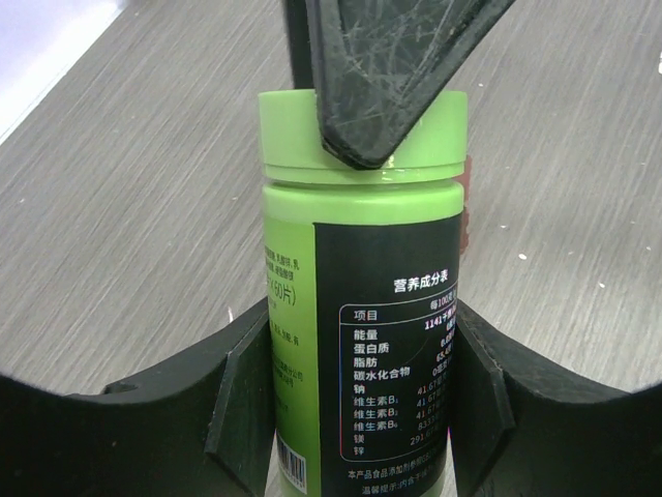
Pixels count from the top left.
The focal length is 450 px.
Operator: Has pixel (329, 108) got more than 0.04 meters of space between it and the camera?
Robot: yep
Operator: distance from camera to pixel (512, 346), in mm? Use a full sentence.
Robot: From where the picture was taken, pixel (512, 346) is about 94 millimeters away.
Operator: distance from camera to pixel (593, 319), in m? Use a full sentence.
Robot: The z-distance from the camera to pixel (593, 319) is 0.317 meters.
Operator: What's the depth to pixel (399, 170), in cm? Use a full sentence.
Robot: The distance from the camera to pixel (399, 170) is 8.9 centimeters.
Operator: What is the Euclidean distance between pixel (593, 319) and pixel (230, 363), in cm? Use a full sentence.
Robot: A string stretched from pixel (593, 319) to pixel (230, 363) would measure 31.4 centimeters.
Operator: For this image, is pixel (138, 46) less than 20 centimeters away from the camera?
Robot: nope
